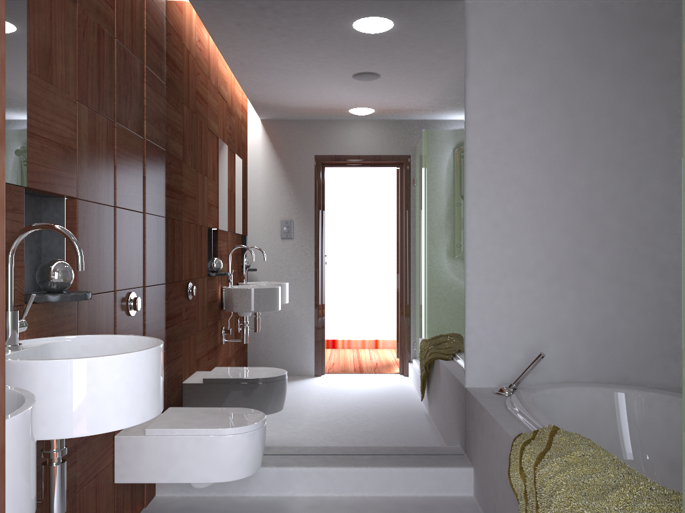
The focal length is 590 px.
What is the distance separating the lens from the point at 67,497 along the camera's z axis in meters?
1.85

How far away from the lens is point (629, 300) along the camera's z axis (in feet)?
9.41

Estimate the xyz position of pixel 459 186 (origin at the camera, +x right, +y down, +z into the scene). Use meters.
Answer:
(0.56, -0.34, 2.85)

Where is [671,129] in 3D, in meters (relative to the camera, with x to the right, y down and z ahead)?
(1.59, -0.62, 2.87)

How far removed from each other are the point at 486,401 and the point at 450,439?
38cm

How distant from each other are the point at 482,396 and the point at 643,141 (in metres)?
1.46

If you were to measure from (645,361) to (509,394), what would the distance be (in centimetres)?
74

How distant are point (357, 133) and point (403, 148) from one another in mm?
230

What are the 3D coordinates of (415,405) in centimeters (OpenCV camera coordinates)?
(35, 71, 285)

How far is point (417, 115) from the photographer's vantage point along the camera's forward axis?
285 cm

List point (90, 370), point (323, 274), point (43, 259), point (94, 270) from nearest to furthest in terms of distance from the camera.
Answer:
point (90, 370) → point (43, 259) → point (94, 270) → point (323, 274)

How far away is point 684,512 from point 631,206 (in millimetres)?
2073

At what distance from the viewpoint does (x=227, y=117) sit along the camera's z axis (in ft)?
9.34

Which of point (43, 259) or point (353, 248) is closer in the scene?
point (43, 259)

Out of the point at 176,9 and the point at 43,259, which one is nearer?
the point at 43,259

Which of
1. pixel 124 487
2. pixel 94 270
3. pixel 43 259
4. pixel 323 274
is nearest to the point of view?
pixel 43 259

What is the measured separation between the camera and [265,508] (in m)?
2.55

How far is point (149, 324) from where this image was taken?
260 centimetres

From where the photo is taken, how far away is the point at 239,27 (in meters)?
2.84

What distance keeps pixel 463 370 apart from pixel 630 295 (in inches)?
34.9

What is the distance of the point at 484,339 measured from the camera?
2.87m
